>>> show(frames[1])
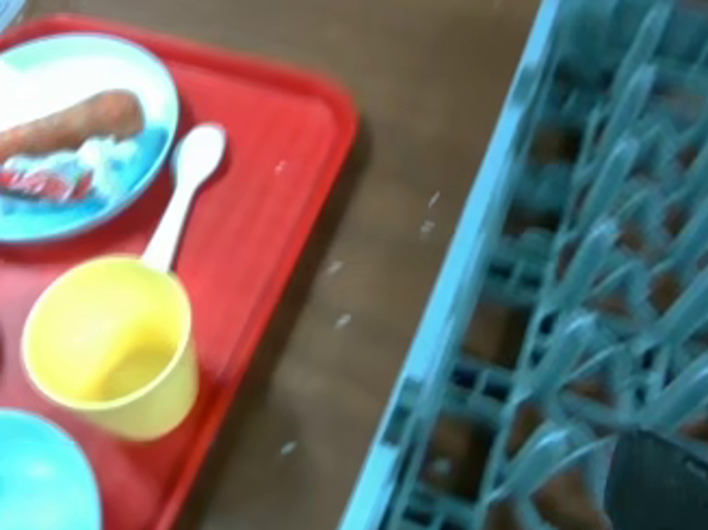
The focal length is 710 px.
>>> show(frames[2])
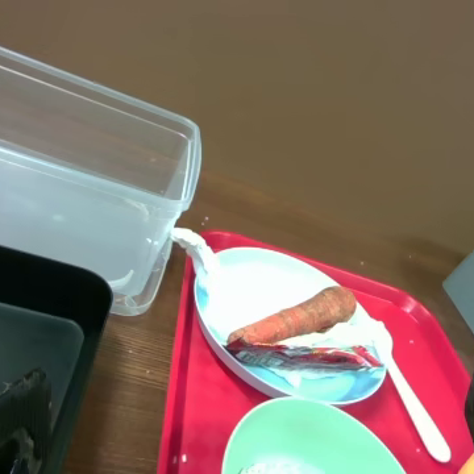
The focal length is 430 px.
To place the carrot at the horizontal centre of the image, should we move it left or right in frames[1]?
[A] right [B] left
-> A
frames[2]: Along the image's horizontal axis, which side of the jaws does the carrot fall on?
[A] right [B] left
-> A
